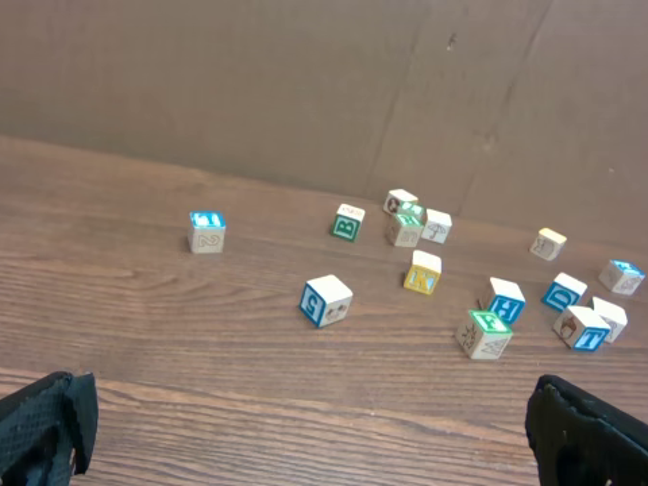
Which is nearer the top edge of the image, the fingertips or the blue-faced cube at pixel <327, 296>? the blue-faced cube at pixel <327, 296>
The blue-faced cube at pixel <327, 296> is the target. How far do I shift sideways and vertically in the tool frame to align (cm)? 2.6 centimeters right / 12.8 centimeters down
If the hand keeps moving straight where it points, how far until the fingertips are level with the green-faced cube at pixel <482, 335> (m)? 0.229 meters
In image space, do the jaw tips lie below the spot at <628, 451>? no
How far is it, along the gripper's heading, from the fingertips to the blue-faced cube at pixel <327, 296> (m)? 0.239 meters
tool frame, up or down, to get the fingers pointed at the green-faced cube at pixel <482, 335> down
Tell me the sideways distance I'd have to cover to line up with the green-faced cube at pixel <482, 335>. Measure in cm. 15.8 centimeters right
